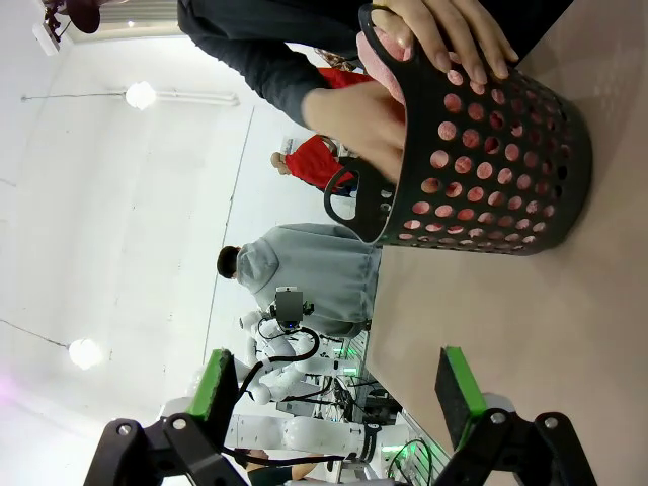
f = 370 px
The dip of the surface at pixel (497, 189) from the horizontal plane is 84°.
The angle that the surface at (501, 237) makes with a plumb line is 9°.
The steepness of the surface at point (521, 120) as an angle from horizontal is 82°.
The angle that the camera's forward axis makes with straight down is 88°.
